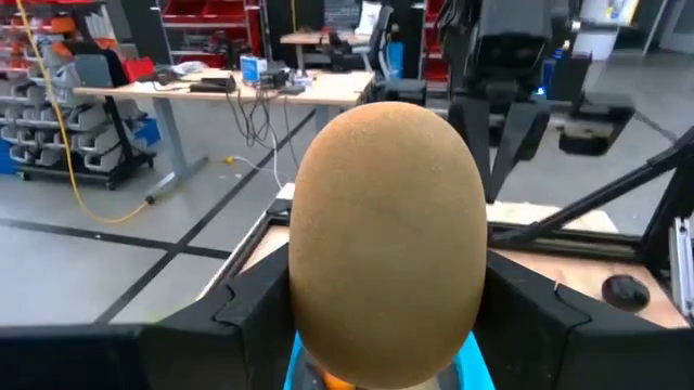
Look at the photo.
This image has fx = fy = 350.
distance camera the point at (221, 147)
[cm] It's 325.5 cm away.
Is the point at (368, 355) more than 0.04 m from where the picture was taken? Yes
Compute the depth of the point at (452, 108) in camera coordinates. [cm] Somewhere near 28.1 cm.
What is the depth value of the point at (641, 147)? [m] Looks like 3.054 m.
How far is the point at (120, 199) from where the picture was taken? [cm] Somewhere near 251.4 cm.
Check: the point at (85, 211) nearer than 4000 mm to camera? Yes
